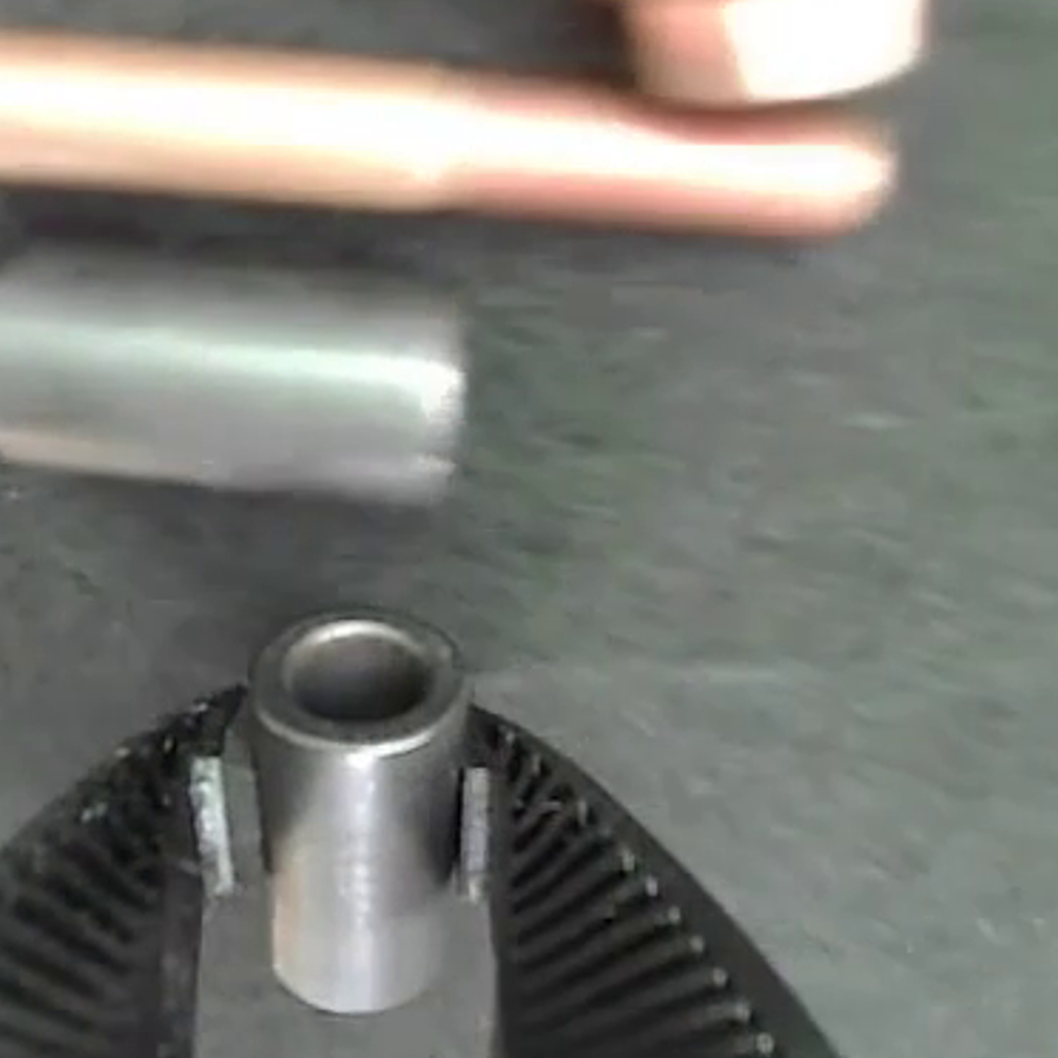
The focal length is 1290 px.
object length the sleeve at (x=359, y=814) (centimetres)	4
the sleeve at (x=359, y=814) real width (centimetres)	2
